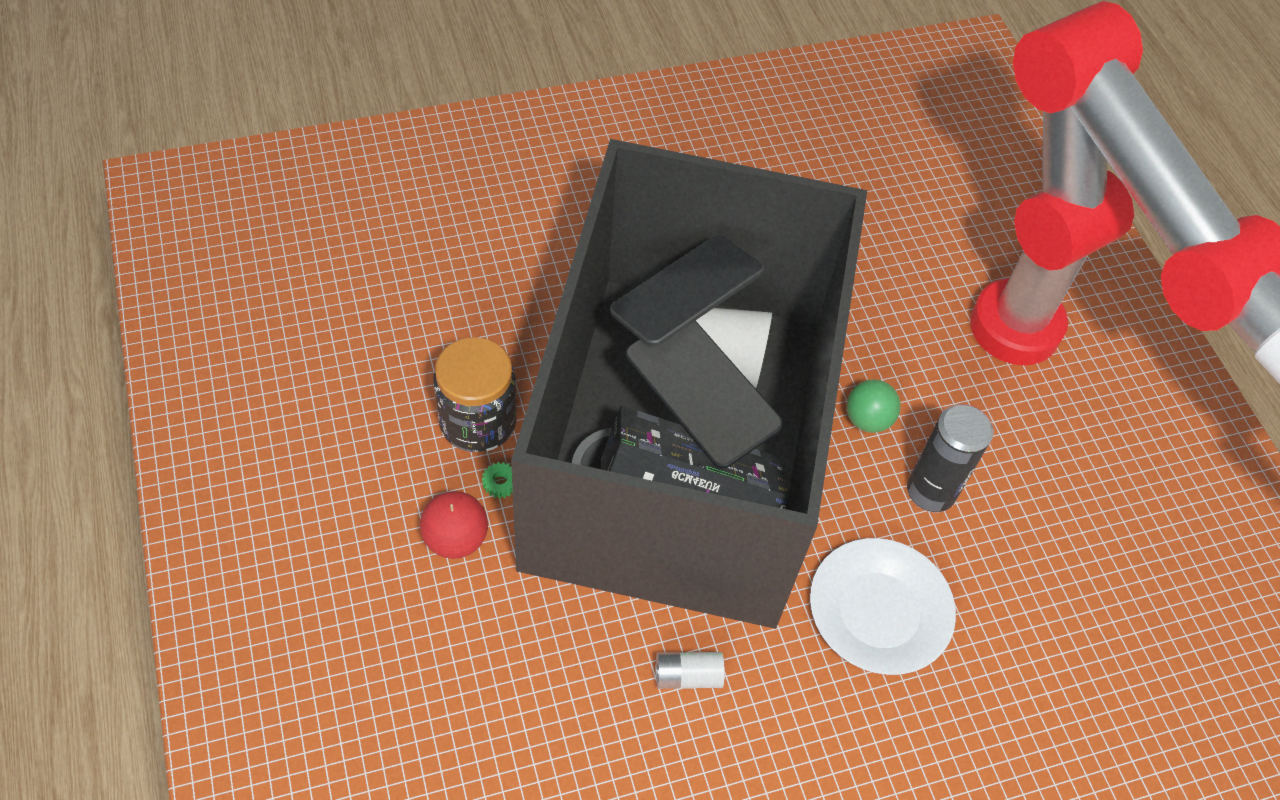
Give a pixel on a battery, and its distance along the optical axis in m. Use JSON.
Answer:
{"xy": [689, 670], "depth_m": 1.172}

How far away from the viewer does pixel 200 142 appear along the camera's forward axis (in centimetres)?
269.2

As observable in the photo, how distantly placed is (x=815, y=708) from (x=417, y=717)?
0.370 meters

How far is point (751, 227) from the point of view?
1.318 metres

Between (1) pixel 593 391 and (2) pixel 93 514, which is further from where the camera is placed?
(2) pixel 93 514

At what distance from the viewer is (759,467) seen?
3.957 feet

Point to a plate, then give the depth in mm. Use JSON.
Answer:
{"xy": [883, 606], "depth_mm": 1249}

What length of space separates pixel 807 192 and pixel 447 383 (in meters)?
0.401

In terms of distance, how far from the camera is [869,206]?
1534 millimetres

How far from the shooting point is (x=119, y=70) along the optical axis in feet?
9.149

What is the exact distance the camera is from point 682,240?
135.7cm

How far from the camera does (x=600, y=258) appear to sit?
1317mm

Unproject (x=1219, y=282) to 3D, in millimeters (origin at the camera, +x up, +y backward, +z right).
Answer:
(102, -1107, 505)

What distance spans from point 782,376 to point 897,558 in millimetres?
242

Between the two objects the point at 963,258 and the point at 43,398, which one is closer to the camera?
the point at 963,258

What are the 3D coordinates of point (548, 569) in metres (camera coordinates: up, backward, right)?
(-0.164, -1.229, -0.088)

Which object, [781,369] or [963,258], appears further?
[963,258]

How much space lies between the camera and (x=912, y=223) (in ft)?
5.000

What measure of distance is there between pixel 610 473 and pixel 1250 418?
2.553ft
